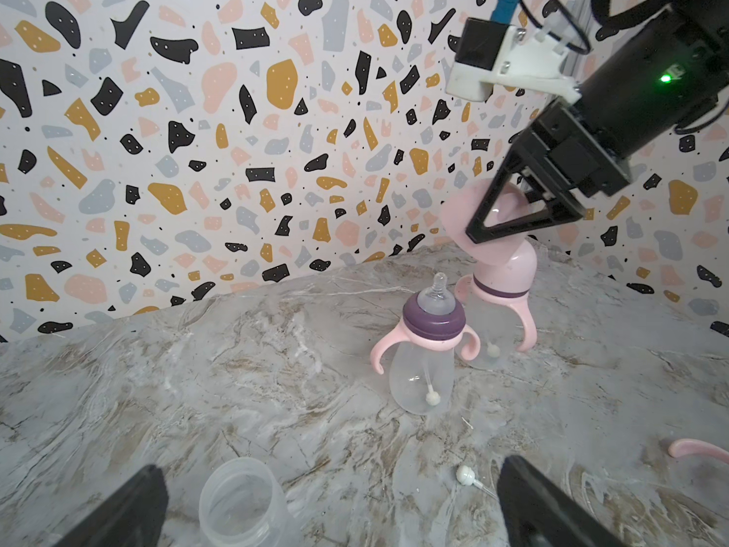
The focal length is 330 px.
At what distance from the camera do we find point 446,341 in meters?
0.363

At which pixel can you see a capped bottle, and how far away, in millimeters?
(504, 276), 423 millimeters

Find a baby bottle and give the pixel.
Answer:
[421, 362]

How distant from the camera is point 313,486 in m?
0.345

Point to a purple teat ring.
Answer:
[433, 319]

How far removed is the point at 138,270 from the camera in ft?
1.783

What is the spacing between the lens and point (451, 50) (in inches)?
26.04

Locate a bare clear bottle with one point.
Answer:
(242, 510)

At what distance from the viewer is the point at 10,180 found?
409 mm

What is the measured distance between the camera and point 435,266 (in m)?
0.741

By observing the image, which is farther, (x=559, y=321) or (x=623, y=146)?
(x=559, y=321)

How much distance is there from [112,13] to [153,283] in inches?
14.70

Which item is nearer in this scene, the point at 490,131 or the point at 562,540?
the point at 562,540

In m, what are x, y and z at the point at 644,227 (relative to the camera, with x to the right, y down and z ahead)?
(0.557, -0.085, 0.739)

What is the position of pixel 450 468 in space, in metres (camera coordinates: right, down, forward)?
(0.095, 0.207, 0.377)

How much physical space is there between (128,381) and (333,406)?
0.300 meters

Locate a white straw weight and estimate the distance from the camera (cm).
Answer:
(465, 475), 35.8 cm

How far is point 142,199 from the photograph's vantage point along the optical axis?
502 millimetres

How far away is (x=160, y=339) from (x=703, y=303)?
3.199ft

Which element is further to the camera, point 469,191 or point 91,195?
point 91,195

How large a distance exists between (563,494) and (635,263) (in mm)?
860

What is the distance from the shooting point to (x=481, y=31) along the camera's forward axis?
9.88 inches
